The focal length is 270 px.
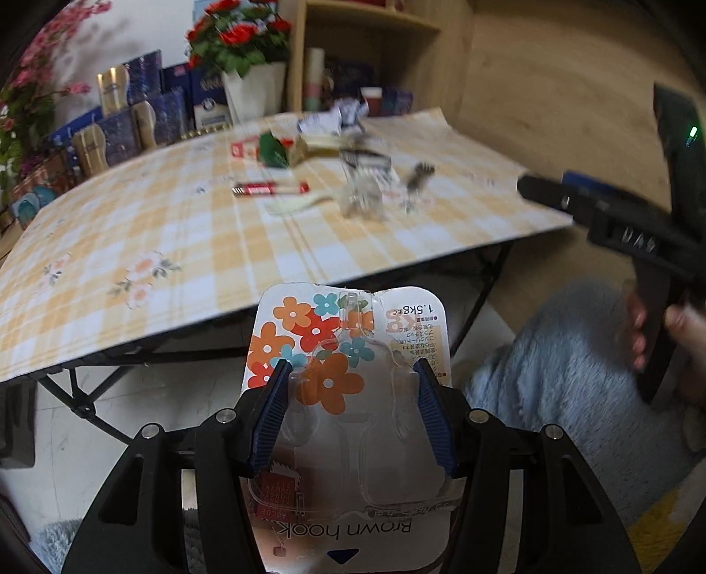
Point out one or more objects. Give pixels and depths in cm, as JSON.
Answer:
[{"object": "flower-printed plastic hook package", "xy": [349, 353], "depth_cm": 12.8}, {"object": "yellow-checked table", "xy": [177, 230], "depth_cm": 22.6}]

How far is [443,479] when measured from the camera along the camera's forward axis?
0.089 meters

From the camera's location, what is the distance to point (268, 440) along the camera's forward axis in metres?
0.075

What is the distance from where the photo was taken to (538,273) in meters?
0.654

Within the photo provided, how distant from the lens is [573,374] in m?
0.185

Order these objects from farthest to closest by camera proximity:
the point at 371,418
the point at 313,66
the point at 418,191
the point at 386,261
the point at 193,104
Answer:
the point at 193,104 > the point at 313,66 > the point at 418,191 > the point at 386,261 > the point at 371,418

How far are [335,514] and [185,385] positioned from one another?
2.263ft

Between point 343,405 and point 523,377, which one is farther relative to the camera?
point 523,377

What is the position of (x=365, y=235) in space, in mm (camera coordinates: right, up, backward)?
(12, 51, -235)

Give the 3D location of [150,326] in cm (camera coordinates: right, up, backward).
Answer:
(-13.8, -2.3, -14.9)

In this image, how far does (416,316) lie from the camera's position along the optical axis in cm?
14.8

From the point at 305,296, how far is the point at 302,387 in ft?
0.190

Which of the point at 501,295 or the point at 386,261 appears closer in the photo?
the point at 386,261

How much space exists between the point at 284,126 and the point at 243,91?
16.0 centimetres

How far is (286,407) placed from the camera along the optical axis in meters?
0.104

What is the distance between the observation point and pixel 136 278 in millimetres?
178

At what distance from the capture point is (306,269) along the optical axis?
0.650 feet

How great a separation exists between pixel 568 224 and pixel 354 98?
66.9cm
